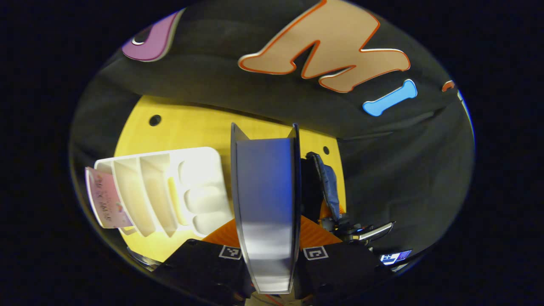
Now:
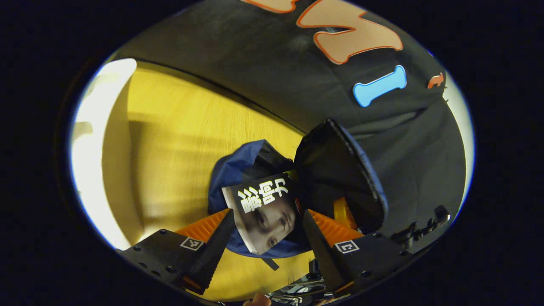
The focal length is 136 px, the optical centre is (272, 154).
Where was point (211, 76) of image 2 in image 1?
[246, 109]
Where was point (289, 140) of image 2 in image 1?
[315, 143]
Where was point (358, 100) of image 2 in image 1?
[370, 112]
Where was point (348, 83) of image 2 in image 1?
[358, 102]
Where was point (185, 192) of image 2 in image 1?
hidden
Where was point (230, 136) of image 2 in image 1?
hidden
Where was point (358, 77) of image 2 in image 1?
[367, 96]
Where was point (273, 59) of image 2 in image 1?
[291, 98]
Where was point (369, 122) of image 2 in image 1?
[384, 125]
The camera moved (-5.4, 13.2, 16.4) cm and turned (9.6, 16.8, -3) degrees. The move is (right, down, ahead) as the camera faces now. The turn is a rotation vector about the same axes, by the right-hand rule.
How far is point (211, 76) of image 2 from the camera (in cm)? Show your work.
Match in image 1: (246, 109)
Lens distortion: too large to triangulate
Estimated depth ≈ 30.4 cm
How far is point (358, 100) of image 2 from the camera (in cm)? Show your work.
Match in image 1: (370, 112)
Lens distortion: too large to triangulate
Estimated depth ≈ 39.4 cm
